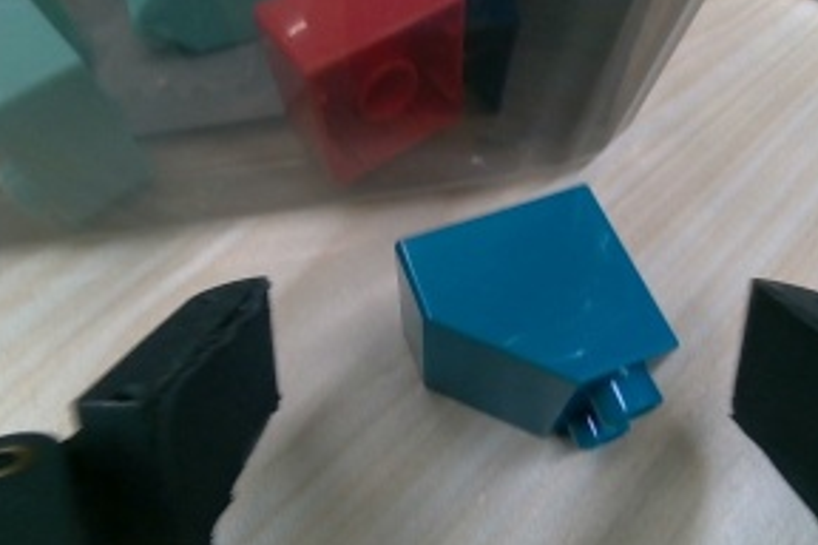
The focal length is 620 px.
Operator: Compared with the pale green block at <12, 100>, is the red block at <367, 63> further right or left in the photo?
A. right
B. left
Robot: A.
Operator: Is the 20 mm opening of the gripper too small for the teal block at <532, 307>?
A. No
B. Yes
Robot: B.
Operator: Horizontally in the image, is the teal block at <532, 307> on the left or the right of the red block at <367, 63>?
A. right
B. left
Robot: A.
